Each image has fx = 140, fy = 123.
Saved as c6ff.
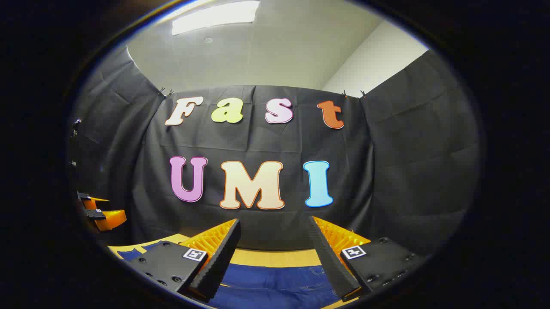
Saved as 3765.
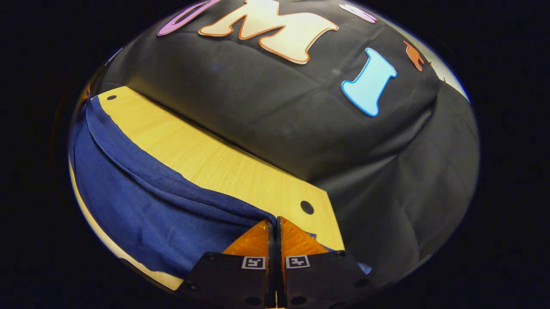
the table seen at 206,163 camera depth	32 centimetres
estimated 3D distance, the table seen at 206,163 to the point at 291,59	38 centimetres
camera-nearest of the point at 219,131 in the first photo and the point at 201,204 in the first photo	the point at 201,204 in the first photo
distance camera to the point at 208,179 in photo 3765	28 centimetres
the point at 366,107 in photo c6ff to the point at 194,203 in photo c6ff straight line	164 centimetres
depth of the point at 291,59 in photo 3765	27 centimetres
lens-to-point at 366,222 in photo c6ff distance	74 centimetres
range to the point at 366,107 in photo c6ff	102 centimetres
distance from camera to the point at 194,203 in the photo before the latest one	68 centimetres
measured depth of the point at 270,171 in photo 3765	47 centimetres
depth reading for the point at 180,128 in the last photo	36 centimetres
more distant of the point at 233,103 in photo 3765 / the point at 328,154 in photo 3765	the point at 328,154 in photo 3765
